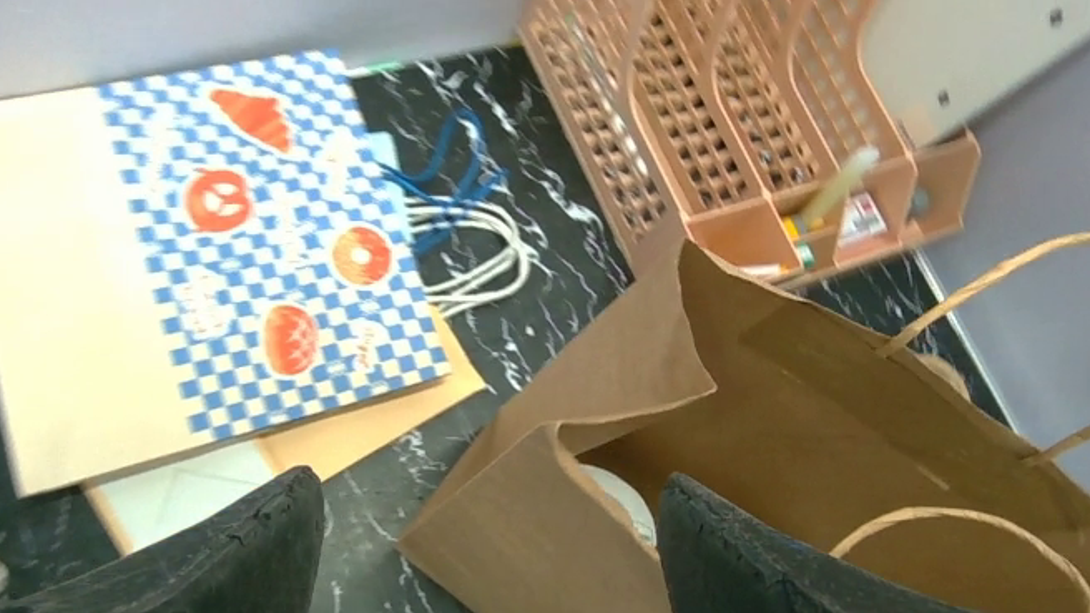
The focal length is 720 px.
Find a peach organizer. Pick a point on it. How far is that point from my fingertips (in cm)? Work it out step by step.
Where the fingertips would meet: pixel (487, 486), depth ≈ 14.9 cm
Peach organizer: pixel (710, 90), depth ≈ 67.0 cm
Forward = object depth - fingertip depth = 67.0 - 14.9 = 52.1 cm
Right of the fingertips ≈ 20.1 cm
Down from the fingertips ≈ -30.9 cm
Distance = sqrt(forward^2 + right^2 + down^2) = sqrt(52.1^2 + 20.1^2 + (-30.9)^2) = 63.8 cm
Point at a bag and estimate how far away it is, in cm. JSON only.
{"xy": [650, 377], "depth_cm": 26.0}
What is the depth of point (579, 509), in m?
0.249
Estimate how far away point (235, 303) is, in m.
0.491
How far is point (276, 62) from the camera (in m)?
0.545
